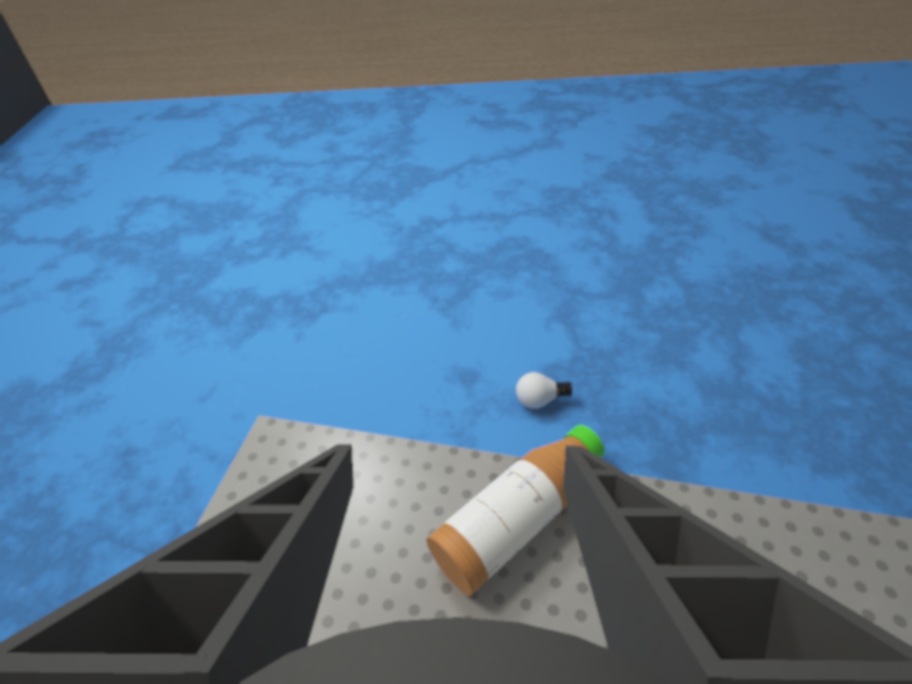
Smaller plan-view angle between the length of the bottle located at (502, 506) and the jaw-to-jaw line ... 42°
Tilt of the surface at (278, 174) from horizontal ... 0°
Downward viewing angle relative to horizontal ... 46°
